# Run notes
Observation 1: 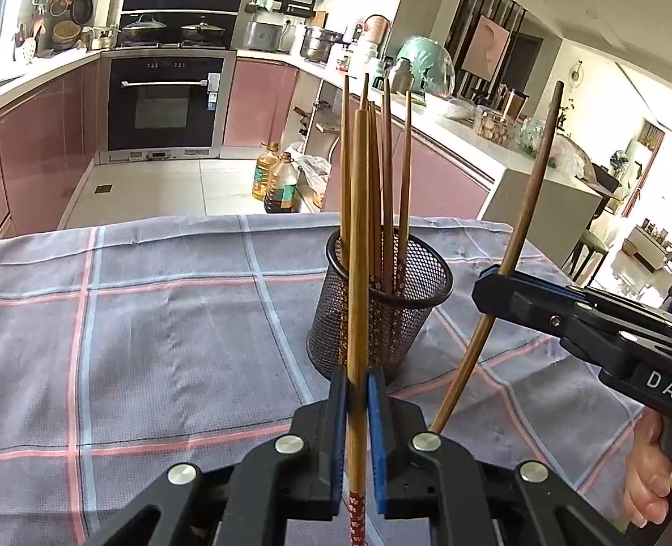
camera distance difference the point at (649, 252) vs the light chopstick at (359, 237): 119.2 inches.
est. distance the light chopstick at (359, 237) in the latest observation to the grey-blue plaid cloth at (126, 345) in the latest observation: 8.4 inches.
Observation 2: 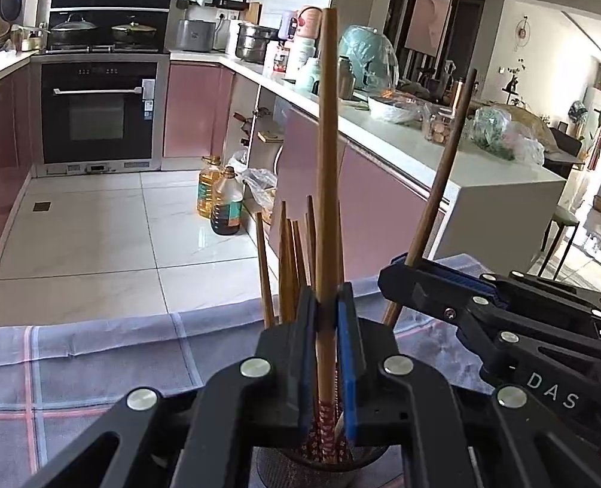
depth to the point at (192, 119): 87.5 inches.
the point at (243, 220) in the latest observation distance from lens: 75.7 inches.
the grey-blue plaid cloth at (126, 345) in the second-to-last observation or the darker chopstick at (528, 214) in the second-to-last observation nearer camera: The darker chopstick.
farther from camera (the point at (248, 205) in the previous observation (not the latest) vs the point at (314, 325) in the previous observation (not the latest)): The point at (248, 205) in the previous observation (not the latest).
